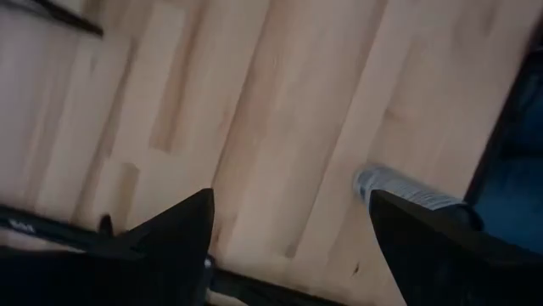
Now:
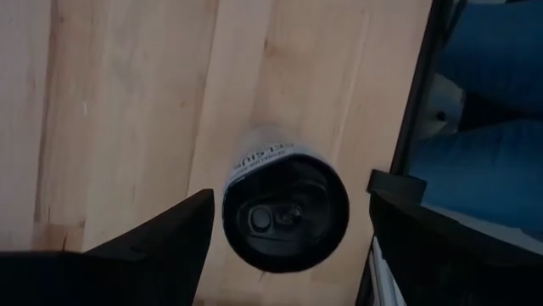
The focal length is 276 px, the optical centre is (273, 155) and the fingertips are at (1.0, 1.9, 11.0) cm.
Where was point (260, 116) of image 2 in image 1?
[373, 159]
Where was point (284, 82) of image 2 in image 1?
[393, 138]
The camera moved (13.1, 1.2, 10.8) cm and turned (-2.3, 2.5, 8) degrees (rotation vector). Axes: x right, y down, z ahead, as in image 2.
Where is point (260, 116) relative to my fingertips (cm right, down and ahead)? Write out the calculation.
In image 1: (373, 159)
Lens distortion: small
With the camera's turn undone = (373, 159) rotated by (2.3, -2.5, -8) degrees = (359, 135)
Disparity in x = 359 − 260 = 99 px
Pixels from centre = 359 − 273 = 86 px
Depth = (focal length × move right − pixels from centre × move ahead) ÷ disparity = (276 × 13.1 − 86 × 10.8) ÷ 99 = (3615.6 − 928.8) ÷ 99 = 2686.8 ÷ 99 = 27.1 cm
Right of the camera = (x − centre x) × depth ÷ focal length = (260 − 273) × 27.1 ÷ 276 = -1.3 cm
Down from the camera = (y − centre y) × depth ÷ focal length = (116 − 155) × 27.1 ÷ 276 = -3.8 cm
From the fingertips = (right, down, depth) − fingertips = (-1.3, -3.8, 27.1) − (1.0, 1.9, 11.0) = (-2.3, -5.7, 16.1) cm
Is that point where the fingertips would close? no
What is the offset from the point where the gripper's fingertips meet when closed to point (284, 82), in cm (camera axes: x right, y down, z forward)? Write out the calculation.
In image 1: (393, 138)
Lens distortion: small
With the camera's turn undone = (393, 138) rotated by (2.3, -2.5, -8) degrees = (375, 112)
Disparity in x = 375 − 284 = 91 px
Pixels from centre = 375 − 273 = 102 px
Depth = (focal length × move right − pixels from centre × move ahead) ÷ disparity = (276 × 13.1 − 102 × 10.8) ÷ 91 = (3615.6 − 1101.6) ÷ 91 = 2514 ÷ 91 = 27.6 cm
Right of the camera = (x − centre x) × depth ÷ focal length = (284 − 273) × 27.6 ÷ 276 = 1.1 cm
Down from the camera = (y − centre y) × depth ÷ focal length = (82 − 155) × 27.6 ÷ 276 = -7.3 cm
From the fingertips = (right, down, depth) − fingertips = (1.1, -7.3, 27.6) − (1.0, 1.9, 11.0) = (0.1, -9.2, 16.6) cm
Is that point where the fingertips would close? no
